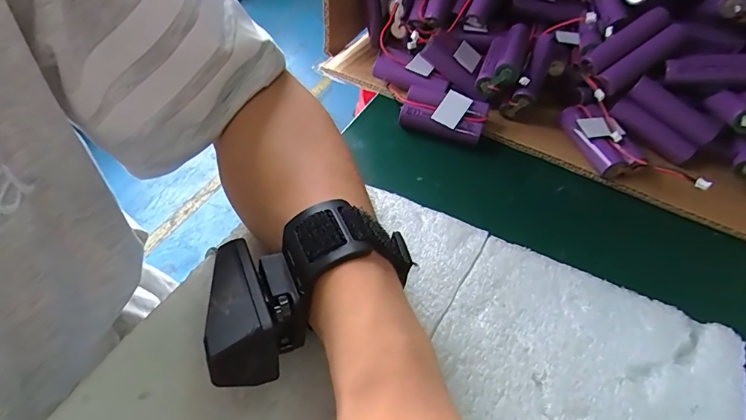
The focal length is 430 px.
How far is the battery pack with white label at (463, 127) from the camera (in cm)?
34.1
